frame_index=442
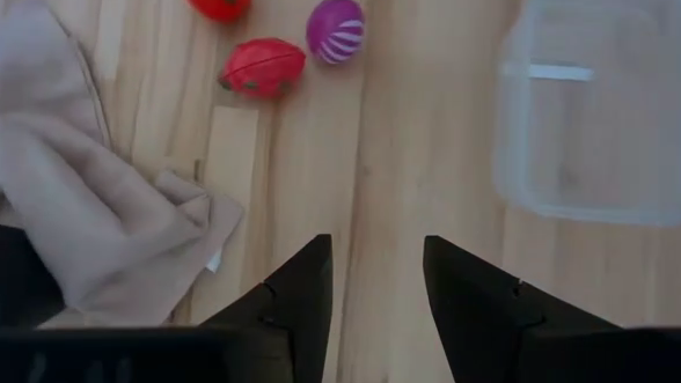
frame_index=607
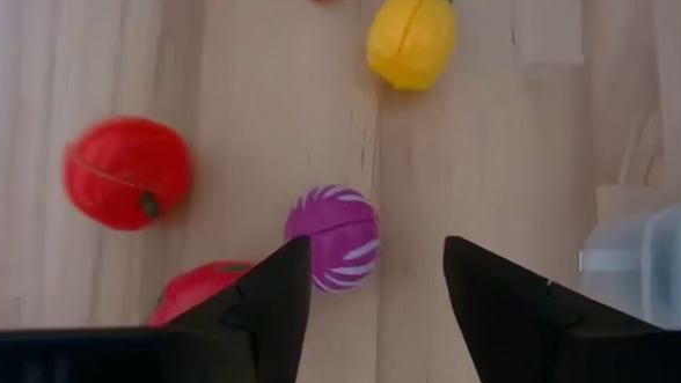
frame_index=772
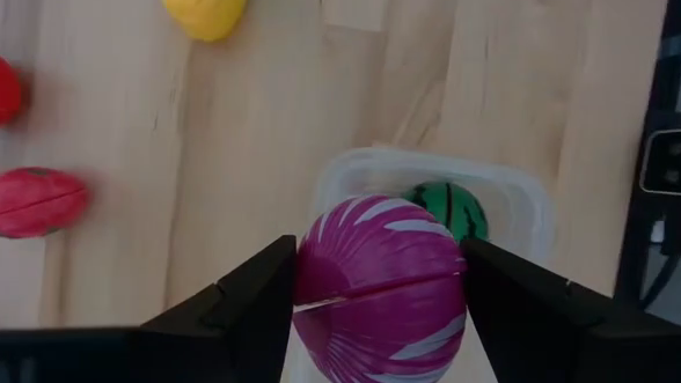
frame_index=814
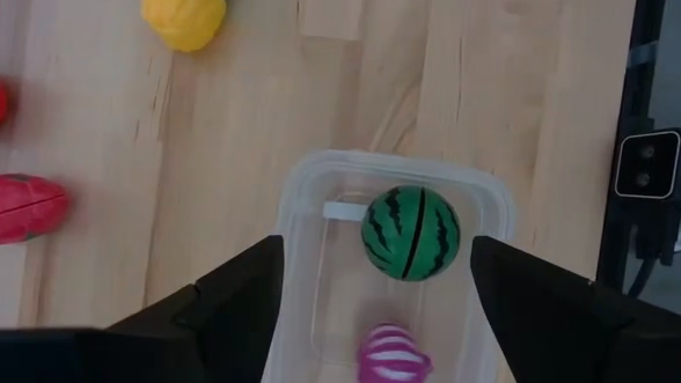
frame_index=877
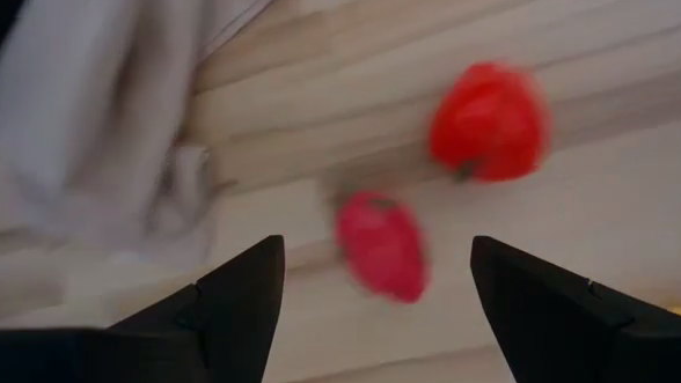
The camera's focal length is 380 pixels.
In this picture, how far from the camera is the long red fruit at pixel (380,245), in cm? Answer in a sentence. The long red fruit at pixel (380,245) lies at roughly 20 centimeters from the camera.
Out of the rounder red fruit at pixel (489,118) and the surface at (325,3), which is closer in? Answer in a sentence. Weighing the rounder red fruit at pixel (489,118) against the surface at (325,3) for camera distance, the nearer is the rounder red fruit at pixel (489,118).
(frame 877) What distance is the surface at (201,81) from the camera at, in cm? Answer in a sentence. Judging by eye, the surface at (201,81) is 24 centimeters from the camera.
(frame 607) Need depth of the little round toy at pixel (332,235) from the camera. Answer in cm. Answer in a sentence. The little round toy at pixel (332,235) is at a depth of 18 centimeters.
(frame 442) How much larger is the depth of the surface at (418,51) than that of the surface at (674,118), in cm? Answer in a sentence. Relative to the surface at (674,118), the surface at (418,51) is further back by 8 centimeters.
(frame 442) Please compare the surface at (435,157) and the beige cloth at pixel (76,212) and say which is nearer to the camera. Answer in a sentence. Checking the surface at (435,157) against the beige cloth at pixel (76,212), the one with less depth is the beige cloth at pixel (76,212).
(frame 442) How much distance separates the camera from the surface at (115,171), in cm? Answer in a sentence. Relative to the camera, the surface at (115,171) sits at a depth of 32 centimeters.
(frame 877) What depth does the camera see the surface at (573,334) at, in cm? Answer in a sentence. The surface at (573,334) has a depth from the camera of 6 centimeters.
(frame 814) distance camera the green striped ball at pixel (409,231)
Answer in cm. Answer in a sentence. The green striped ball at pixel (409,231) has a depth from the camera of 22 centimeters.
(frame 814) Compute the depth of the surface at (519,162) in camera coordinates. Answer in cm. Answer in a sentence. The image puts the surface at (519,162) at a depth of 28 centimeters.
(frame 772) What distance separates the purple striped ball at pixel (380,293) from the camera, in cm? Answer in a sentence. Relative to the camera, the purple striped ball at pixel (380,293) sits at a depth of 9 centimeters.
